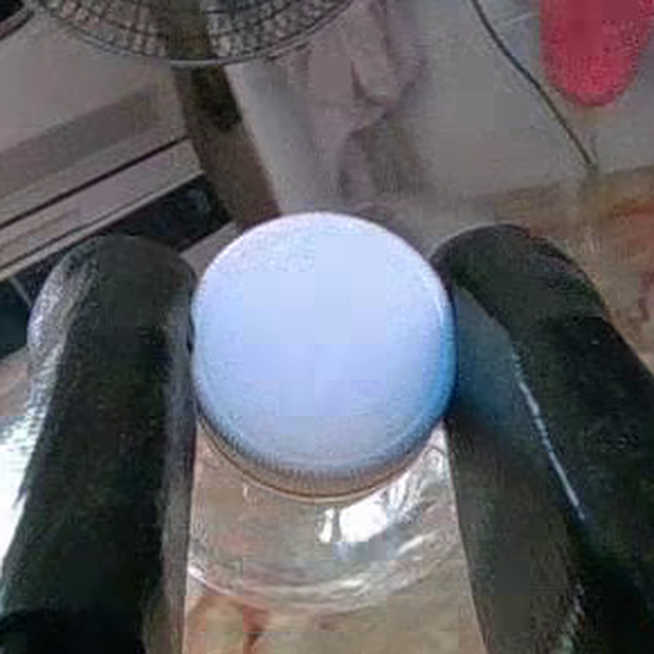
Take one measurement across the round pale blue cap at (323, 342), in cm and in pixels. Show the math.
True size ≈ 2.8 cm
Opposite edges: (323, 214), (323, 495)
Size in pixels = 495 - 214 = 281 px
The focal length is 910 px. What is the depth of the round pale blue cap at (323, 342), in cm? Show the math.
Depth = focal length · true size / size in pixels = 910 · 2.8 / 281 = 9.1 cm
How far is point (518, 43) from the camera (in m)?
0.95
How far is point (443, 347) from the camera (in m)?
0.09
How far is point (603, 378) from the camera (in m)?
0.07
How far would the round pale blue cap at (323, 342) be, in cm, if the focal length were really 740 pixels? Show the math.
Depth = focal length · true size / size in pixels = 740 · 2.8 / 281 = 7.4 cm
